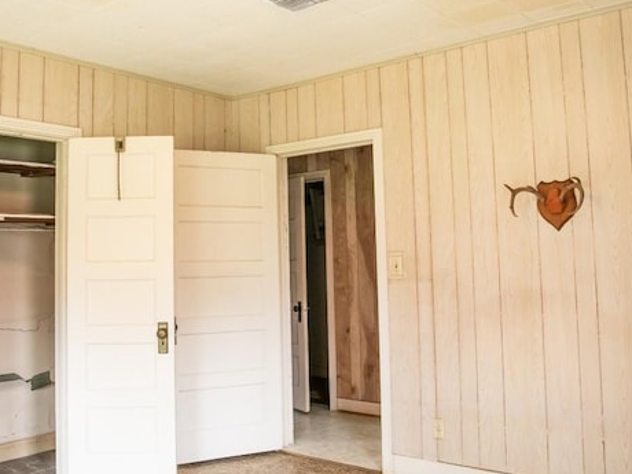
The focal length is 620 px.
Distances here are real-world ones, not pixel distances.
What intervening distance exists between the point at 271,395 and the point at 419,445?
118cm

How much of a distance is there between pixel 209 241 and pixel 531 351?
2.21 meters

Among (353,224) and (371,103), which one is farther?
(353,224)

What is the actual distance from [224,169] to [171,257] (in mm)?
922

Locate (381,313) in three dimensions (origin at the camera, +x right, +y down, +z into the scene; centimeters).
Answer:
(42, 50, 407)

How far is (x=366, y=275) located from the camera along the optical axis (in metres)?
5.80

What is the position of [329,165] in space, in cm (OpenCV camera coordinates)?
(12, -69, 599)

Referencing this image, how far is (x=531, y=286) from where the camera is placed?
3.53 meters

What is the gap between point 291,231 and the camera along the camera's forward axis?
5914 millimetres

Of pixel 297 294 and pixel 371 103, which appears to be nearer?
pixel 371 103

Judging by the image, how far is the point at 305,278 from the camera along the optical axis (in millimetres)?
5960

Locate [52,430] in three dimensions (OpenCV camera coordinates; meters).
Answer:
(-2.03, 1.49, 4.77)

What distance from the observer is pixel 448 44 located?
12.4 ft

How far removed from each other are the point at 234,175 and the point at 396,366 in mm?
1746

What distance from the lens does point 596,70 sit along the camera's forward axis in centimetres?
334

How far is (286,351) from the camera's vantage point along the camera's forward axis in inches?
185

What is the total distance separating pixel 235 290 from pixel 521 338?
196 centimetres

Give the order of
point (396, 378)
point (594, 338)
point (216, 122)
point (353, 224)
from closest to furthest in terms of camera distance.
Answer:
point (594, 338) → point (396, 378) → point (216, 122) → point (353, 224)

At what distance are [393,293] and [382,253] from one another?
270mm

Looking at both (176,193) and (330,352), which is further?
(330,352)

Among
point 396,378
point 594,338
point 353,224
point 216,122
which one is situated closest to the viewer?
point 594,338

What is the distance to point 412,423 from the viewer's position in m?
3.95

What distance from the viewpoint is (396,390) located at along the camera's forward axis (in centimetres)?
401
